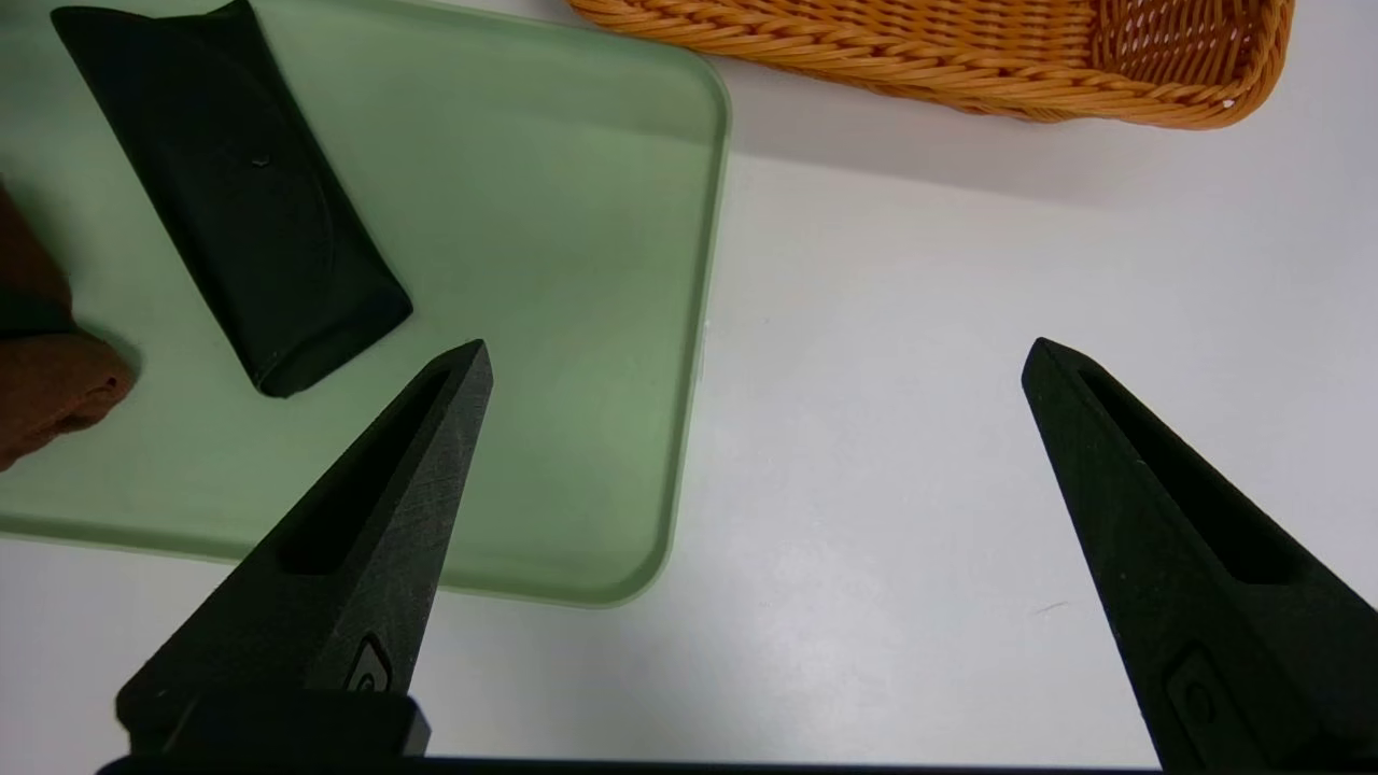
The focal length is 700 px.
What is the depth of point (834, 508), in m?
0.349
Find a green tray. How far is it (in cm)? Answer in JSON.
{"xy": [538, 324], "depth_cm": 33.9}
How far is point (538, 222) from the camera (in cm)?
34.0
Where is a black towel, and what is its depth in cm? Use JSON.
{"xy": [238, 205], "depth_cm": 29.5}
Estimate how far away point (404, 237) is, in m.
0.335
